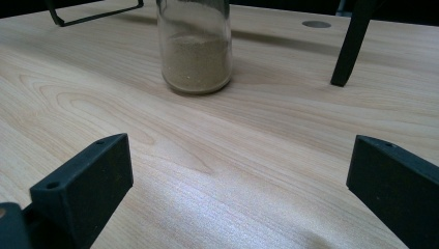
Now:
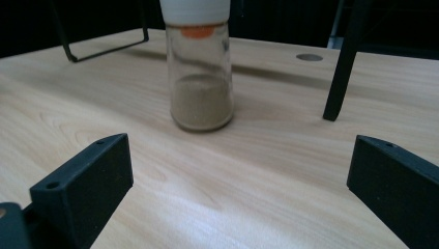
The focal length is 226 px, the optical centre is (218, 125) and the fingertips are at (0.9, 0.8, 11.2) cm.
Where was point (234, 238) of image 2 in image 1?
[228, 205]
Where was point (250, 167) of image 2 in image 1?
[248, 132]
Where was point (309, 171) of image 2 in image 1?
[314, 137]
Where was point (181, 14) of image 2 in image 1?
out of view
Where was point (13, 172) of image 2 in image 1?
out of view
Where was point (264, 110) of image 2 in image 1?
[266, 74]
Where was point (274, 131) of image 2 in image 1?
[277, 96]
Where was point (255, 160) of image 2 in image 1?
[254, 125]
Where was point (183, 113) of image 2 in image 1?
[176, 74]
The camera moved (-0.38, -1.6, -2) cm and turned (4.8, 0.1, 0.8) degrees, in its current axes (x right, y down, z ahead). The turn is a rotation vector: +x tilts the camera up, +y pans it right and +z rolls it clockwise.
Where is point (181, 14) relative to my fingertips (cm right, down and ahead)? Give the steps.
Same point in image 1: out of view, so can't triangulate
Depth by eye: about 17.0 cm
Right of the camera = (x - centre x) * depth / focal length = (181 - 218) * 17.0 / 226 = -2.8 cm
Down from the camera = (y - centre y) * depth / focal length = (14 - 125) * 17.0 / 226 = -8.3 cm
Offset = (right, down, depth) - fingertips = (-2.8, -8.3, 17.0) - (0.9, 0.8, 11.2) = (-3.7, -9.1, 5.8) cm
Between the fingers? no
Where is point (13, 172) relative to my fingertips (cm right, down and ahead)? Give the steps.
Same point in image 1: out of view, so can't triangulate
Depth by eye: about 17.7 cm
Right of the camera: about -16.2 cm
Down from the camera: about 3.8 cm
Offset = (right, down, depth) - fingertips = (-16.2, 3.8, 17.7) - (0.9, 0.8, 11.2) = (-17.1, 3.0, 6.5) cm
Between the fingers? no
